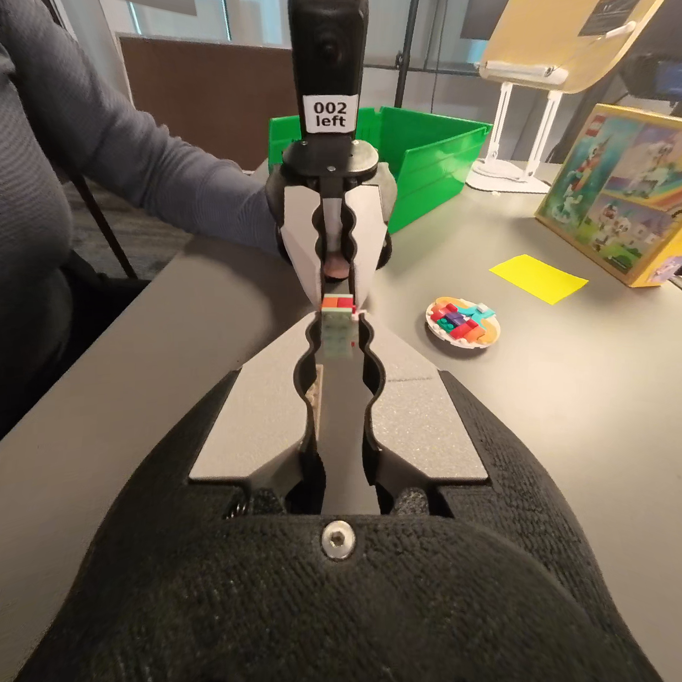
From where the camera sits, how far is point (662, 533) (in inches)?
6.05

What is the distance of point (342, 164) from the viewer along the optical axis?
21.1 cm

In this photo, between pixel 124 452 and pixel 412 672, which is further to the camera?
pixel 124 452

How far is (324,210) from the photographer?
22.4 centimetres

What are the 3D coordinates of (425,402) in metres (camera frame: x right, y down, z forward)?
(0.025, 0.018, 0.083)

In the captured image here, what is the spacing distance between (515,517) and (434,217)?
0.46 meters

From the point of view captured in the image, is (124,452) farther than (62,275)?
No

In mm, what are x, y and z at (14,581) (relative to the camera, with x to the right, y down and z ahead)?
(-144, 106, 126)

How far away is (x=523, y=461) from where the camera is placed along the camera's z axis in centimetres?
6.7

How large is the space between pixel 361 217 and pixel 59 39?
0.33m

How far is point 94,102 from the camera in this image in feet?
0.93

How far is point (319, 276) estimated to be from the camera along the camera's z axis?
0.16 meters

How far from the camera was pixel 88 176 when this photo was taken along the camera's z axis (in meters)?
0.33

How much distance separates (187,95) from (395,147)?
2776 mm

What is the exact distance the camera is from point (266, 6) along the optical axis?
6.964ft

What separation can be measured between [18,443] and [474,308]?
0.34m

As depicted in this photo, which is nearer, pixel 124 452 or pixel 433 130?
pixel 124 452

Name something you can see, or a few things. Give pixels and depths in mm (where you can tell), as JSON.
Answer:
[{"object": "yellow sheet", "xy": [539, 279], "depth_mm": 329}, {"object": "tan plate", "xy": [318, 387]}, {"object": "toy box", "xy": [620, 192], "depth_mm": 331}, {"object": "stand", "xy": [516, 74], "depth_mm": 492}]
